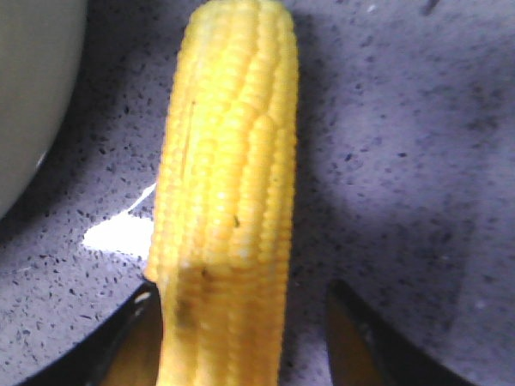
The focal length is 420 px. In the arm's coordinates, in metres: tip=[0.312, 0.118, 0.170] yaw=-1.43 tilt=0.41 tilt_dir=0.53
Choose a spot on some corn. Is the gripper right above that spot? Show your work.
Corn: at (220, 253)
Going straight down, the gripper lands at: (250, 304)
Error right in the image ≈ -0.008 m
Error up in the image ≈ 0.015 m
Image right, in the arm's axes = (cos(yaw), sin(yaw)) = (cos(-1.43), sin(-1.43)) = (0.140, -0.990)
Image up, in the arm's axes = (-sin(yaw), cos(yaw)) = (0.990, 0.140)
Move = error right × image right + error up × image up = -0.008 × (0.140, -0.990) + 0.015 × (0.990, 0.140) = (0.014, 0.010) m
Goal = tip + move = (0.312, 0.118) + (0.014, 0.010) = (0.326, 0.128) m
Distance to move = √(0.014² + 0.010²) = 0.017 m
Lined up (within 0.02 m)? 0.017 < 0.02, so yes
